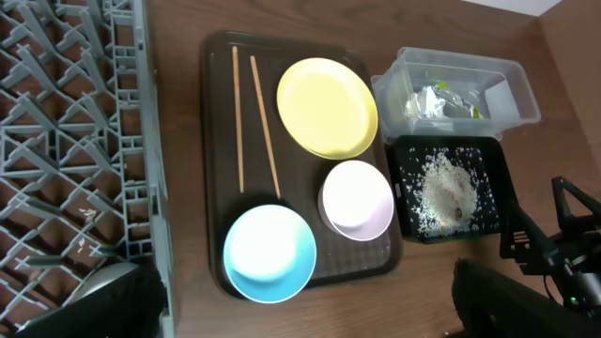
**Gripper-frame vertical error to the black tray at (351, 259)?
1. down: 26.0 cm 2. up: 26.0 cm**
1. down: 26.0 cm

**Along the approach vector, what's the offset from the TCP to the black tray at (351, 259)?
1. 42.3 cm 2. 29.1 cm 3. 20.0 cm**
2. 29.1 cm

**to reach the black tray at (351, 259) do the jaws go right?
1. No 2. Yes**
2. Yes

